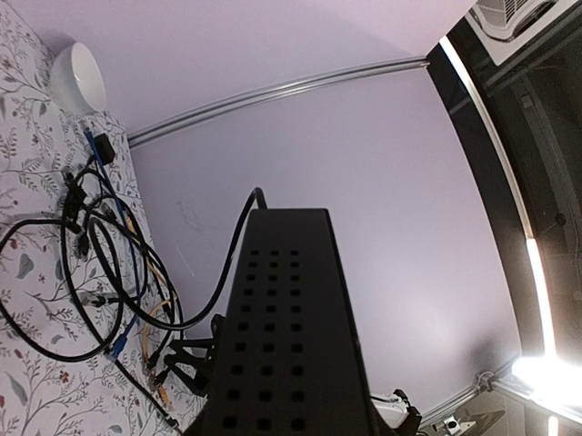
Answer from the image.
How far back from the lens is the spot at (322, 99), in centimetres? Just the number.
83.4
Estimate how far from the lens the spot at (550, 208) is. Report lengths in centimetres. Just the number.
186.0
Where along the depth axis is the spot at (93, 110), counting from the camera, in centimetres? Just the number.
37.0
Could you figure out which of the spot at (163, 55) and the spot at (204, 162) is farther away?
spot at (204, 162)
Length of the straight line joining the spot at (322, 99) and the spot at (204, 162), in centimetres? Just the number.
37.1
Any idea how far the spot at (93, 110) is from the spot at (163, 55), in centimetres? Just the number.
21.3
